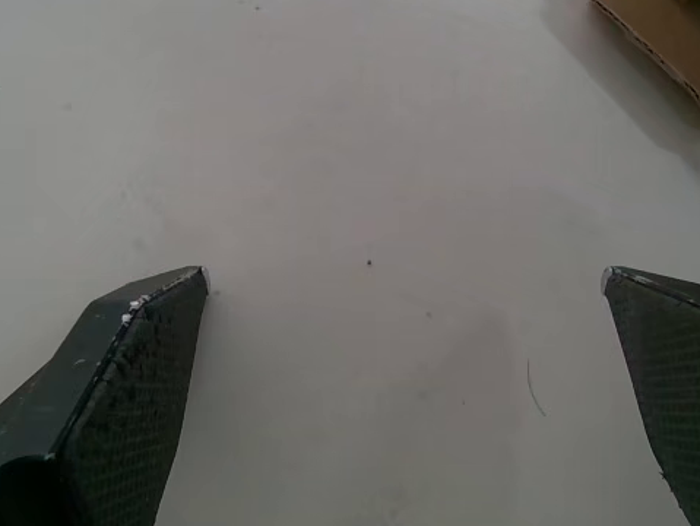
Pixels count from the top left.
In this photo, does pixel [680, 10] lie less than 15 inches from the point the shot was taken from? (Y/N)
Y
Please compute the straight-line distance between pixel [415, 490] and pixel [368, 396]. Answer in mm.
roughly 17 millimeters
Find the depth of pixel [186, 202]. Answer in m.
roughly 0.110 meters
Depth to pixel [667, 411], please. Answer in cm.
roughly 8.1 centimeters
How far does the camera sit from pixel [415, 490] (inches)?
roughly 3.9 inches
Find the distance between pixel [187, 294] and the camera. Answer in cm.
roughly 8.7 centimeters
